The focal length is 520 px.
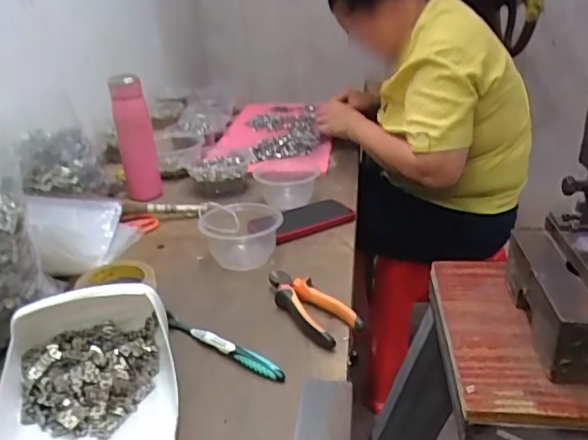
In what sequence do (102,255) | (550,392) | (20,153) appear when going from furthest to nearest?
(20,153)
(102,255)
(550,392)

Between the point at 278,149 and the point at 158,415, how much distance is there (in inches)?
29.88

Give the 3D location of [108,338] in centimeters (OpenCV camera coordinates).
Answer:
(-19.5, 12.4, 55.0)

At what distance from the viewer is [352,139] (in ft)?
3.87

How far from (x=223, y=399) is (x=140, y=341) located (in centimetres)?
11.4

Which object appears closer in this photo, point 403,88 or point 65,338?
point 65,338

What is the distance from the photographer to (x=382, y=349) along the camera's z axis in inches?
53.36

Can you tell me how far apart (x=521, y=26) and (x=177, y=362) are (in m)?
1.40

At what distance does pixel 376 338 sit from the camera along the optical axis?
135.2cm

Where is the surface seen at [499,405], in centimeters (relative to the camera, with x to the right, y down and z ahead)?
(20.8, 18.8, 53.2)

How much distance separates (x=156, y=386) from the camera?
51.4 cm

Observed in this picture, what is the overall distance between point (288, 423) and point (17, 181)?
0.38 m

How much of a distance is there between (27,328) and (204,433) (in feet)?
0.72

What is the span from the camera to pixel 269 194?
0.94 metres

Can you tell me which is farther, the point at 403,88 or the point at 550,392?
the point at 403,88

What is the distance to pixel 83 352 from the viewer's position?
520 mm

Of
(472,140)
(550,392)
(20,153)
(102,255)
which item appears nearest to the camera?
(550,392)

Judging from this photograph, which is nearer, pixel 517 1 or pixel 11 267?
pixel 11 267

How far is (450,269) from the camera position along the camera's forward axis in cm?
77.0

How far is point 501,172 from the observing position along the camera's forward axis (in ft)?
3.59

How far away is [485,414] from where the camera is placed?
1.739ft

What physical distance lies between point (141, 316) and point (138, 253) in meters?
0.20

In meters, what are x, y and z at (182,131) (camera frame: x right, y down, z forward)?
(-0.253, -0.203, 1.196)
